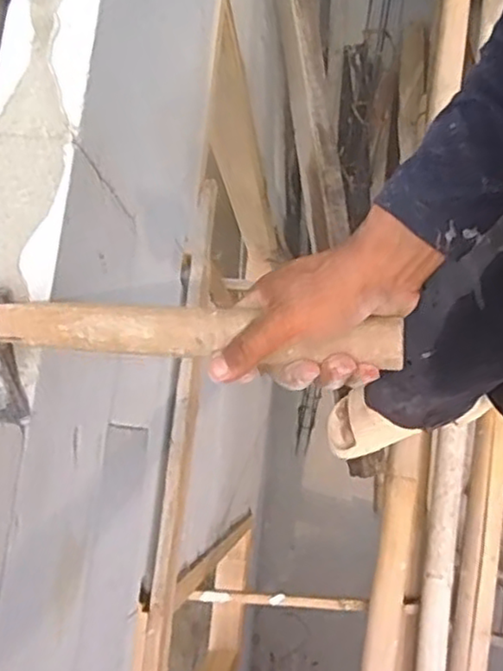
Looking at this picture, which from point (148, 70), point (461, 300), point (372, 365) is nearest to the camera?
point (372, 365)

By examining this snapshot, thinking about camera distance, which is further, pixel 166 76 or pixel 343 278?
pixel 166 76

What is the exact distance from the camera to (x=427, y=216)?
1.345 feet

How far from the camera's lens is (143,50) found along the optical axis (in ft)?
5.169

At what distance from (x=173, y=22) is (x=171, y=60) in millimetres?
90

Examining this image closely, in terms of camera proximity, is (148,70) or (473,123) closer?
(473,123)

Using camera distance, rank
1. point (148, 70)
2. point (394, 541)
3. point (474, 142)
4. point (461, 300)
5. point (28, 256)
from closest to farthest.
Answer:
point (474, 142) < point (28, 256) < point (461, 300) < point (394, 541) < point (148, 70)

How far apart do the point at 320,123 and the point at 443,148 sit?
1.027 m

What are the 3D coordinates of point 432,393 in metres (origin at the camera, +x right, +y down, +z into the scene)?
(0.198, 0.062, 0.736)

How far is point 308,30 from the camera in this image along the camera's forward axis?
1392 millimetres

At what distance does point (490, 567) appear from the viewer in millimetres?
1308

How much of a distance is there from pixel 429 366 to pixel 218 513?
1.216 meters

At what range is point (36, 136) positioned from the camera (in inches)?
22.08

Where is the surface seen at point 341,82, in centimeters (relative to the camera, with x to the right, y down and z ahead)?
(29.4, -81.7, 216.4)

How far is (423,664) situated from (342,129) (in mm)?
1601

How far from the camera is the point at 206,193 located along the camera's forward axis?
1034mm

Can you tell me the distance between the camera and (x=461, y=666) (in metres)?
1.268

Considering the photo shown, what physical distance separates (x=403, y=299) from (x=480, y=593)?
106.1 cm

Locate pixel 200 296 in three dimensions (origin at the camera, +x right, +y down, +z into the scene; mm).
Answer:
(-71, -59, 1023)

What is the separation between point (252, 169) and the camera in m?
2.103

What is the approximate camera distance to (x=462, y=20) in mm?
1529

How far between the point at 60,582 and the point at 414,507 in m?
0.872

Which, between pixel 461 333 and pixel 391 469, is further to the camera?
pixel 391 469
